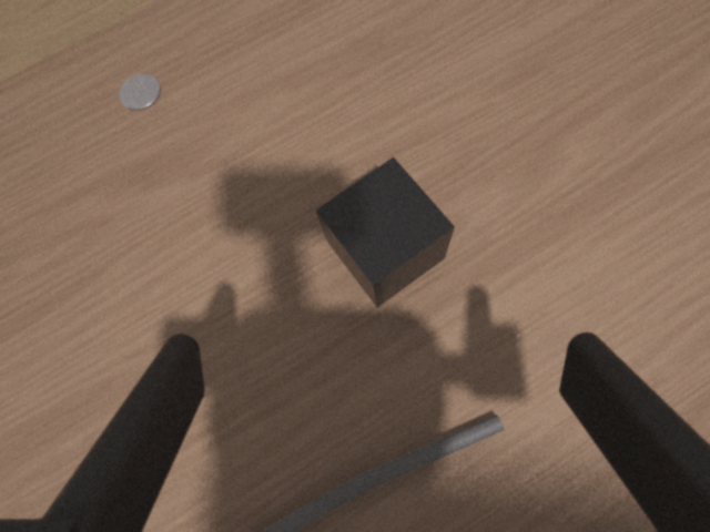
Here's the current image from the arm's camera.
### The coin @ x=140, y=92 — depth? Reply in plain English.
Close to 0.230 m.

### Which sits closer to the camera, pixel x=135, y=283 or the block @ x=386, y=231, in this frame? Reply in plain English.
The block @ x=386, y=231, by the look of it.

### Verify: pixel x=614, y=49 has smaller depth from the camera than pixel x=66, y=431. Return a boolean.
False

### Is the camera more than 0.5 m away from pixel x=237, y=178? Return a boolean.
False

### What is the depth value of pixel x=388, y=358? Reply in plain English.
It's roughly 0.182 m from the lens.

